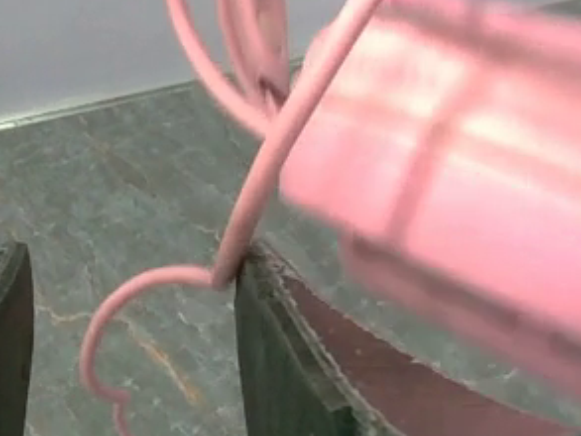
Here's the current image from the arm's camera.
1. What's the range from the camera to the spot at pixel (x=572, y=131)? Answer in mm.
140
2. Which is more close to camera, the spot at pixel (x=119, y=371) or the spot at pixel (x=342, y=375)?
spot at pixel (x=342, y=375)
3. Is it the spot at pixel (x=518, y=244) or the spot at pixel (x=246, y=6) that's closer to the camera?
spot at pixel (x=518, y=244)
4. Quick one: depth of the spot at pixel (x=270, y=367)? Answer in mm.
105
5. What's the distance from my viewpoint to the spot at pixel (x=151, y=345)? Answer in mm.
513
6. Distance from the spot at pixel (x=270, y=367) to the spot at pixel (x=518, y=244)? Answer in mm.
52
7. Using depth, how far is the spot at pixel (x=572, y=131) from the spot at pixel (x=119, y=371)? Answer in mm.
400
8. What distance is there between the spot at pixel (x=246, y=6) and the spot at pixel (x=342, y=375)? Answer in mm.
131
